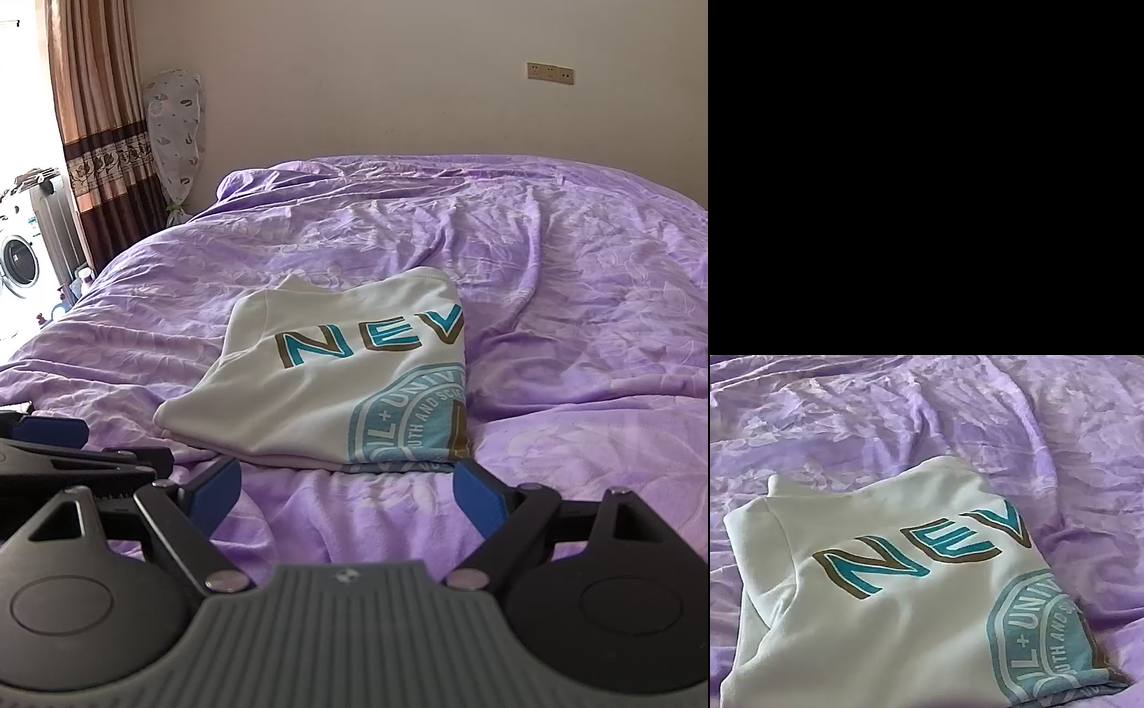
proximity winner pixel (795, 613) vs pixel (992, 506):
pixel (795, 613)
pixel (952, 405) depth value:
0.77 m
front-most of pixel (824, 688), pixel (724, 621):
pixel (824, 688)
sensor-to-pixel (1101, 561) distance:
0.45 m
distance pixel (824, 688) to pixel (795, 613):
0.06 m
